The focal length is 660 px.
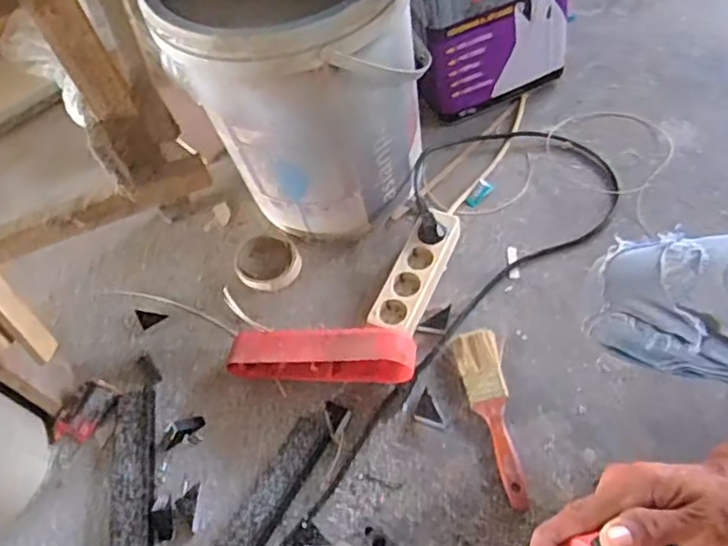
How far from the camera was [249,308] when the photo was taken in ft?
2.994

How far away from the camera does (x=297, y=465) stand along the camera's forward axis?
30.25 inches

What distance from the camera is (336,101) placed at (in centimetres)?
74.8

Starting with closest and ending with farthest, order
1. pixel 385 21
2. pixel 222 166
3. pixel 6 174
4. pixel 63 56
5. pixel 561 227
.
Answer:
pixel 385 21
pixel 63 56
pixel 561 227
pixel 222 166
pixel 6 174

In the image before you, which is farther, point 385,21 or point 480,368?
point 480,368

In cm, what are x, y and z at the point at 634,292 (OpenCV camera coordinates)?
(25.7, 1.9, 60.5)

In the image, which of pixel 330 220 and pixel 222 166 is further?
pixel 222 166

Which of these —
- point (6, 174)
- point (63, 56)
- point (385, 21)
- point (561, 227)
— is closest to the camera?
point (385, 21)

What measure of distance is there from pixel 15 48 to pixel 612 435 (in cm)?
114.8

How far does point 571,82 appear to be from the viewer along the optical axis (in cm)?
103.6

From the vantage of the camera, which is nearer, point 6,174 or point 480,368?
point 480,368

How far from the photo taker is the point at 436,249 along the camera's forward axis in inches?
34.23

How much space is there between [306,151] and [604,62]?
55.9 cm

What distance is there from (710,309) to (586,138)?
473 millimetres

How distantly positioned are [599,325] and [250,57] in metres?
0.437

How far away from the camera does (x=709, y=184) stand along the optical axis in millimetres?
892

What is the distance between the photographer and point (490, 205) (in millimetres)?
950

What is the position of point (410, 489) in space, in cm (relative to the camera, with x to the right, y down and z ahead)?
(5.4, 24.7, 75.2)

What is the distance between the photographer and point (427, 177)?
3.205ft

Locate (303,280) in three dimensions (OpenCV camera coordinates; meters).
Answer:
(-0.082, 0.011, 0.927)

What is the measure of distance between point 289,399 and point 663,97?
72.3cm

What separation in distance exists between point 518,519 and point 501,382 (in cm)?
15.5

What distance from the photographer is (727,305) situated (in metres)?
0.557
